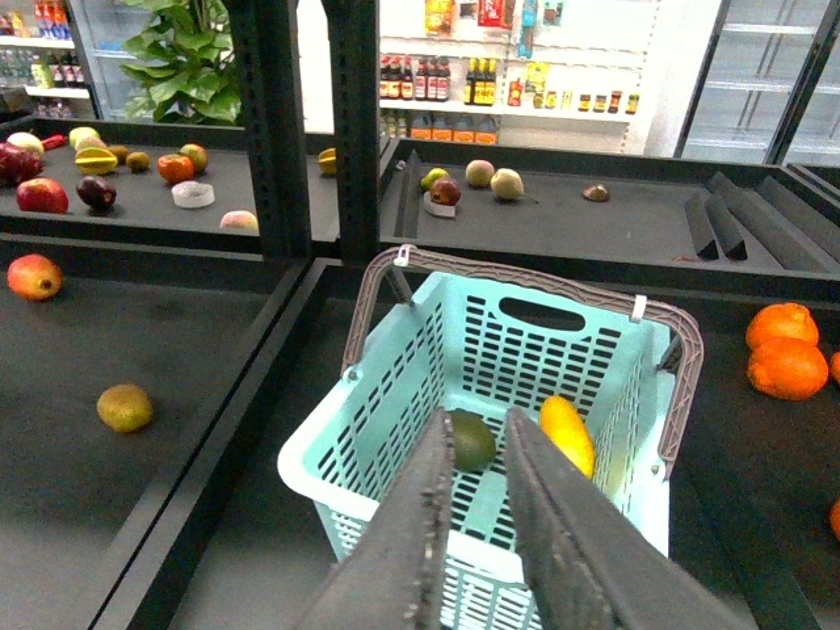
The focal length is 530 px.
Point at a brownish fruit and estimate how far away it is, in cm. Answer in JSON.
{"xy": [126, 408], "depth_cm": 66.2}
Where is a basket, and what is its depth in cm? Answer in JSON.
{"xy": [541, 343], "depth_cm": 66.7}
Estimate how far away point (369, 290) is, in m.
0.476
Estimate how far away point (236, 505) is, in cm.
58.5
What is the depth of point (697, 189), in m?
1.634
